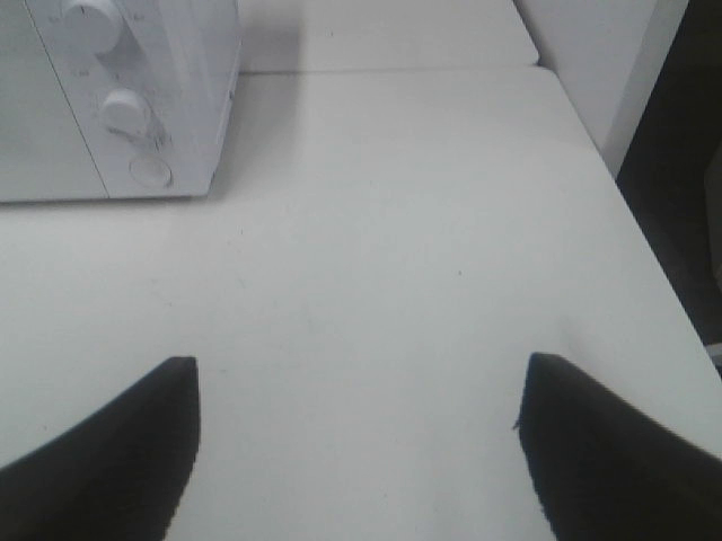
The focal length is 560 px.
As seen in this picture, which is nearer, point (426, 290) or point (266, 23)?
point (426, 290)

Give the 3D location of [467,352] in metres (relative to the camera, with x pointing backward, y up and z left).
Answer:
(-0.432, -0.079, -0.082)

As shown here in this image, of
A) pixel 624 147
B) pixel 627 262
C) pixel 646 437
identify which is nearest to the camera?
pixel 646 437

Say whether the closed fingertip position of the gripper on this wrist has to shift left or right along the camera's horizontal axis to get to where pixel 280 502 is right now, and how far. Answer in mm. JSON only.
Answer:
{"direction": "left", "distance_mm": 51}

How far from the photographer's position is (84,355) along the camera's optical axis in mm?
434

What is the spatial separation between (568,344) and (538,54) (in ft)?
1.496

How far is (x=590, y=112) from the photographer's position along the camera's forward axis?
0.628 metres

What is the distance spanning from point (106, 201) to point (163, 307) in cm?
15.6

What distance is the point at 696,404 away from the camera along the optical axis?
40.4 centimetres

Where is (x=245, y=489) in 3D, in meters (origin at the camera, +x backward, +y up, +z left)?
(-0.364, -0.155, 0.074)

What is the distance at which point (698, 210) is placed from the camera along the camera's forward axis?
1.753 meters

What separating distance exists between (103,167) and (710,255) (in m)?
1.653

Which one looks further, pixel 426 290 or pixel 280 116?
pixel 280 116

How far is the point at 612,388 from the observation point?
41.2 cm

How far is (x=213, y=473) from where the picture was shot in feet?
1.219

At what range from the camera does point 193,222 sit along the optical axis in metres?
0.533

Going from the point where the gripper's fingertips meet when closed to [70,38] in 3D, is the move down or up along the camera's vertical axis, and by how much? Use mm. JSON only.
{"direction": "up", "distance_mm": 181}

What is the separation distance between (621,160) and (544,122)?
93mm

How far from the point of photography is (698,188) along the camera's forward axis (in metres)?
1.819

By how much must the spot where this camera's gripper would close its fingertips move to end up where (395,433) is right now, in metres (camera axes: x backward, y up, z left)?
(-0.268, -0.096, -0.024)

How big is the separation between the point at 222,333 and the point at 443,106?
0.383m

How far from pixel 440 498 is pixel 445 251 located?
0.215 metres

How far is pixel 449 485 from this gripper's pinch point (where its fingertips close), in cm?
27.9

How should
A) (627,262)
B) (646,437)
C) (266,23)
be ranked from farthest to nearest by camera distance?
1. (266,23)
2. (627,262)
3. (646,437)

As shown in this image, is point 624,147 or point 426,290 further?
point 624,147

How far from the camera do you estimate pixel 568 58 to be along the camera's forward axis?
680 mm

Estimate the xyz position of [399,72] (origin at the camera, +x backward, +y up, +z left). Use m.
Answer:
(-0.720, 0.225, -0.050)
